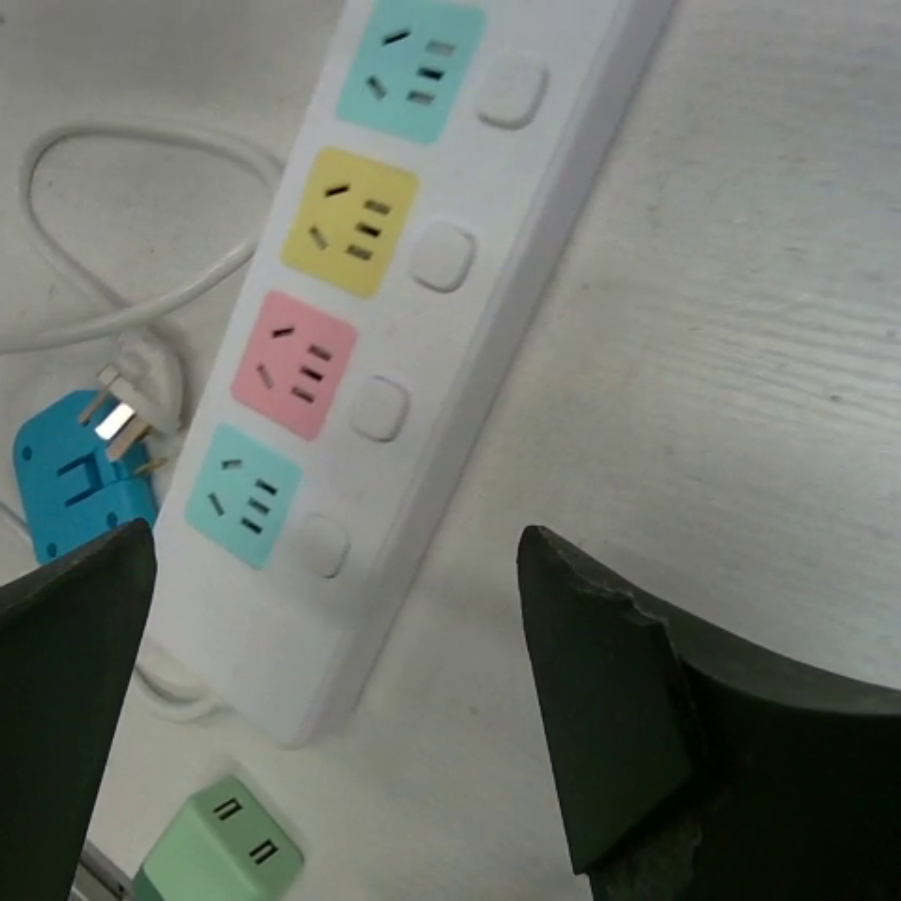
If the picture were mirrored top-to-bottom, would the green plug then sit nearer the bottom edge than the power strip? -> no
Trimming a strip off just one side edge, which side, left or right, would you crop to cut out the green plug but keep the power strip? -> left
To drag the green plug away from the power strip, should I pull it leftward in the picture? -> yes
